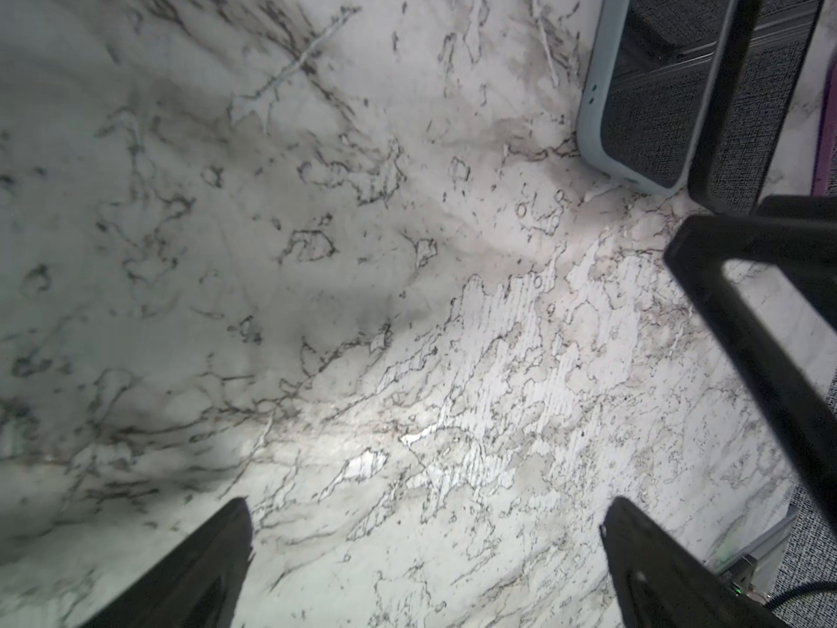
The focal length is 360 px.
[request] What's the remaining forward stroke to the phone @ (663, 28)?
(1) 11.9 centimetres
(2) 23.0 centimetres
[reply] 1
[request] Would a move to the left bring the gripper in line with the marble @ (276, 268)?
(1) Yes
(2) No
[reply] 1
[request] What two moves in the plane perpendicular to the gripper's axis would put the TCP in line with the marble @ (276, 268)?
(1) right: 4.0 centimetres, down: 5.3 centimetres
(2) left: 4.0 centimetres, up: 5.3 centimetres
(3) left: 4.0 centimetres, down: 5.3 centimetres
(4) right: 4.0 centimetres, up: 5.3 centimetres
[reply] 2
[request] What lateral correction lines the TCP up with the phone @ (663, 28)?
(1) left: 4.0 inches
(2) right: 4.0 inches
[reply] 2
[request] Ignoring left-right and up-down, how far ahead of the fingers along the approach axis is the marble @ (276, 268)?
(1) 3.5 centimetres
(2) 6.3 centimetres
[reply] 1
